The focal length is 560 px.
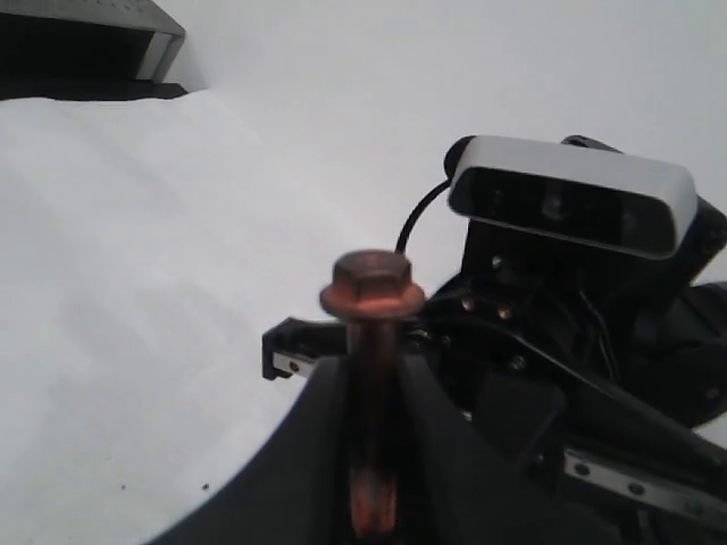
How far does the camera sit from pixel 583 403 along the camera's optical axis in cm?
18.1

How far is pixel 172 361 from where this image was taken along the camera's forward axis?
403 mm

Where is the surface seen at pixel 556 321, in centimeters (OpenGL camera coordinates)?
(7.0, -2.7, -20.5)

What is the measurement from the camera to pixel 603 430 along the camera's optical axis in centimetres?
17.9

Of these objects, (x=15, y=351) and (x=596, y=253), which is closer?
(x=596, y=253)

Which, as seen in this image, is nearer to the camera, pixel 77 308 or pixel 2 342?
pixel 2 342

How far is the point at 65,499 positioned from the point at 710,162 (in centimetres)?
66.3

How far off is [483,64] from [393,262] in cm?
61.0

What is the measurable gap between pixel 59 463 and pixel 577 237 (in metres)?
0.287

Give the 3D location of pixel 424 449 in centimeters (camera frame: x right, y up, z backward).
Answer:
(0.9, -2.9, -8.1)

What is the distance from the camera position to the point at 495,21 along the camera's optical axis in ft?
2.123

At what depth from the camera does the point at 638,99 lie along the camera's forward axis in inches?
24.55

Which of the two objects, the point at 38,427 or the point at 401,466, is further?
the point at 38,427

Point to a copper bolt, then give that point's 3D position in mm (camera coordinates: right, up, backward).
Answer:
(373, 299), at (2, -10, -108)

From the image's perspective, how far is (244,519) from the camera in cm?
6.4

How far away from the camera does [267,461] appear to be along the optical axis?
7.8 centimetres

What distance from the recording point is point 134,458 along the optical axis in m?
0.333

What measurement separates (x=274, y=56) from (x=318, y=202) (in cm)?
20.2
